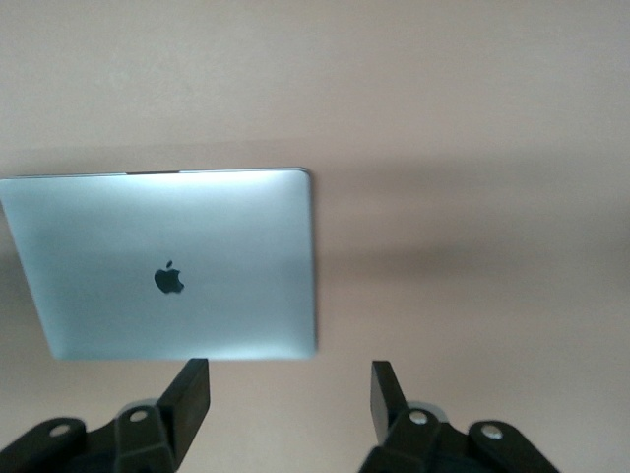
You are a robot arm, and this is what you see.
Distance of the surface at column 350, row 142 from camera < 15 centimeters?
Nope.

